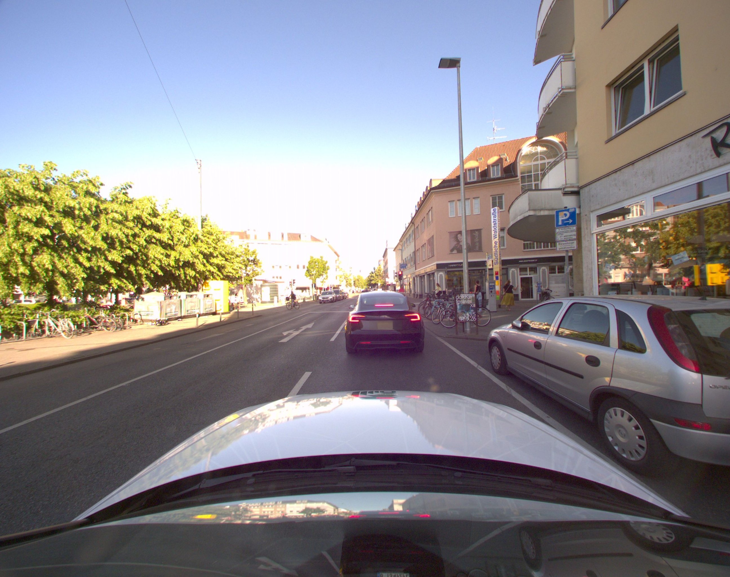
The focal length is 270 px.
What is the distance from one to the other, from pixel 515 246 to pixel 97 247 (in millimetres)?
28285

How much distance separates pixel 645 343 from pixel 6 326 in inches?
653

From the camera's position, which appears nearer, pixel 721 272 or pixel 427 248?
pixel 721 272

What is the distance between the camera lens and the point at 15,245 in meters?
9.40

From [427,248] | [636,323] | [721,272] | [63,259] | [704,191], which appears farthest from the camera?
[427,248]

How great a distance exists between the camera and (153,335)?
10.8 m

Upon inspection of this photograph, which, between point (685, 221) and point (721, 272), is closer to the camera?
point (721, 272)

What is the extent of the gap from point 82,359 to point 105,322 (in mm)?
5445

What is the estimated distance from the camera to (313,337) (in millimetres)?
8729

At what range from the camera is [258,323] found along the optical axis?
1425cm

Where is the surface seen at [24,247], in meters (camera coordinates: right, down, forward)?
(-12.06, -1.35, 9.55)

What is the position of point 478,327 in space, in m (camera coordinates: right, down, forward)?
(3.83, 1.40, 9.62)

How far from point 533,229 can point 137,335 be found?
16.6 meters

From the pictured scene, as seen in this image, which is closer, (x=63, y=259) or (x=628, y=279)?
(x=628, y=279)

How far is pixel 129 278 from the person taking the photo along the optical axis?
46.5 feet

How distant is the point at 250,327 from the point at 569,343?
40.6ft

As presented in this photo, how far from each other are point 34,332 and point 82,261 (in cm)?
302

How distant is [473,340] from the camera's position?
7.77 m

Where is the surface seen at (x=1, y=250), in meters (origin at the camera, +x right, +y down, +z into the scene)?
(-12.44, -1.21, 9.22)

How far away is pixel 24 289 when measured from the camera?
32.1 ft

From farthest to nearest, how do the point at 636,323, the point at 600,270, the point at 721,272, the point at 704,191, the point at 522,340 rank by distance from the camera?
1. the point at 600,270
2. the point at 704,191
3. the point at 721,272
4. the point at 522,340
5. the point at 636,323

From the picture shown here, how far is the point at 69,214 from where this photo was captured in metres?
11.4

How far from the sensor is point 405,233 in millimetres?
47515
